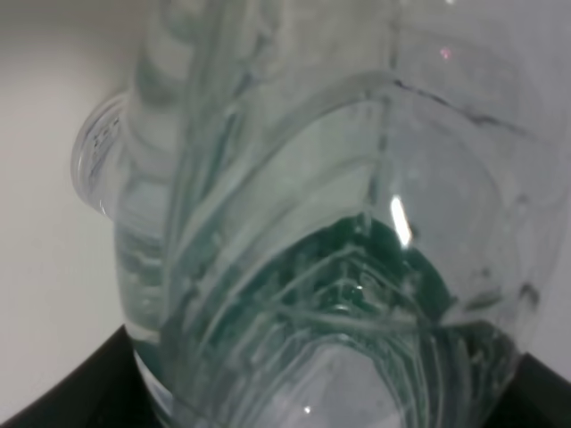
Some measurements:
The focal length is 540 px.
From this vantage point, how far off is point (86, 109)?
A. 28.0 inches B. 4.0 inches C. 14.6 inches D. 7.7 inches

D.

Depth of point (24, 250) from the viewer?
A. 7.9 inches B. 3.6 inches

A.

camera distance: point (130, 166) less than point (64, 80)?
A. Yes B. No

B.

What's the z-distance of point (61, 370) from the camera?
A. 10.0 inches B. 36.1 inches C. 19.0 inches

A.

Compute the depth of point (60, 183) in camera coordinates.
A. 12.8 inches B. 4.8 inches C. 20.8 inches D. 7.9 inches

D.

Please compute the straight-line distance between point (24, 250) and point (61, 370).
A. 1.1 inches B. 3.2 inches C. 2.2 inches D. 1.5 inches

B.

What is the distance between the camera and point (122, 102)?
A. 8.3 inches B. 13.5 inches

A.

